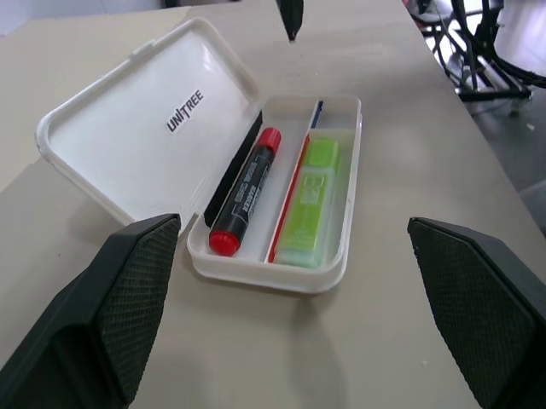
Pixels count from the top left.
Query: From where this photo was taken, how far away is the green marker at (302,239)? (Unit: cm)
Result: Depth: 18.2 cm.
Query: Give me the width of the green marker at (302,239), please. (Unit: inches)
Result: Looks like 1.0 in.
